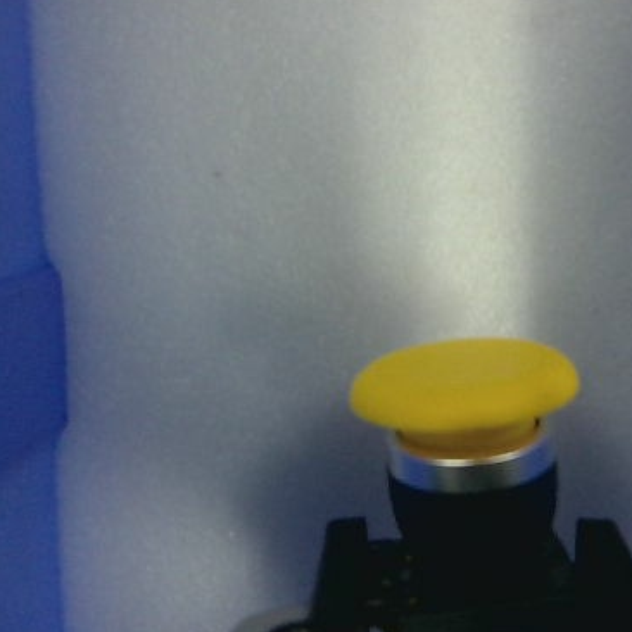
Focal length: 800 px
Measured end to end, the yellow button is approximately 4.2 cm.
